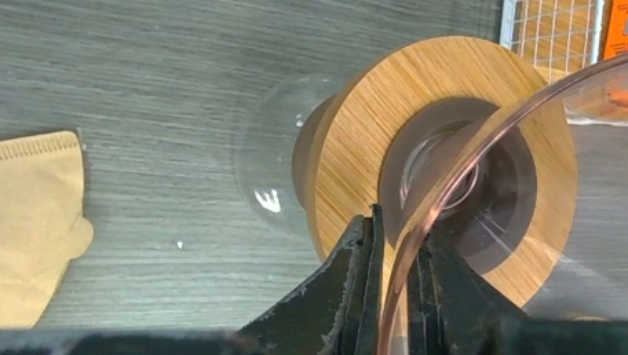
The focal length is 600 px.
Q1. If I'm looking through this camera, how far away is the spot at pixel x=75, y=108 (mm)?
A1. 290 mm.

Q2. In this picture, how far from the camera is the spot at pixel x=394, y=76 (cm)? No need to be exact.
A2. 18 cm.

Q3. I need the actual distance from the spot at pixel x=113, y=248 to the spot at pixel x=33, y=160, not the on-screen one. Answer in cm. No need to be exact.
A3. 5 cm.

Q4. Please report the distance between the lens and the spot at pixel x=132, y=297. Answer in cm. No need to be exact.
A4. 30 cm.

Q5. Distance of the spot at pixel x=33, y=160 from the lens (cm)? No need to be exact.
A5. 28 cm.

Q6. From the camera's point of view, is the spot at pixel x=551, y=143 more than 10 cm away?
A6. Yes.

